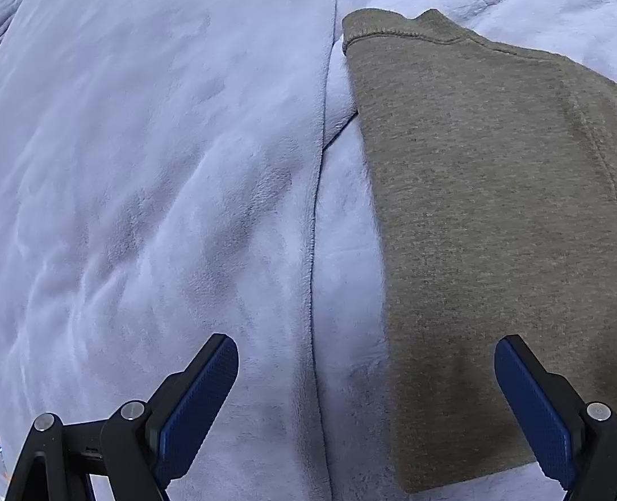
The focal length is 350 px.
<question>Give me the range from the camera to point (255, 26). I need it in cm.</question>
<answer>roughly 24.5 centimetres</answer>
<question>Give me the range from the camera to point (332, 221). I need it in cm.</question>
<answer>roughly 21.6 centimetres</answer>
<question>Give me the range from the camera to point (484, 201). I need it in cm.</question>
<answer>roughly 17.6 centimetres</answer>
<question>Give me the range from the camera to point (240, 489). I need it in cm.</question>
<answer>roughly 20.1 centimetres</answer>
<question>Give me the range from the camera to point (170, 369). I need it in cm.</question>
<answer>roughly 21.8 centimetres</answer>
